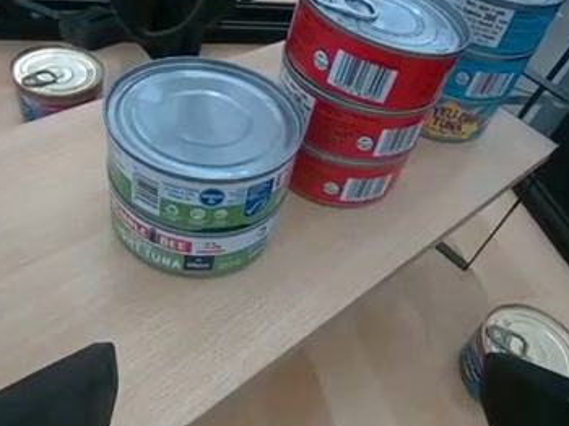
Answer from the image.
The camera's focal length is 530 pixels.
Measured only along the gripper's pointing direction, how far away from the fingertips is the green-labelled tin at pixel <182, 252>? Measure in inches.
Roughly 4.9 inches.
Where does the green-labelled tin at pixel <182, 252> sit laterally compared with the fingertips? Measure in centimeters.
Left: 4.4 centimeters.
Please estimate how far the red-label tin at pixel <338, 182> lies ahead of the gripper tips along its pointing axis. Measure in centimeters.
Roughly 18.4 centimeters.
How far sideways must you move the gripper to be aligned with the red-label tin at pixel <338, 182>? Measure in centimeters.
Right: 3.2 centimeters.
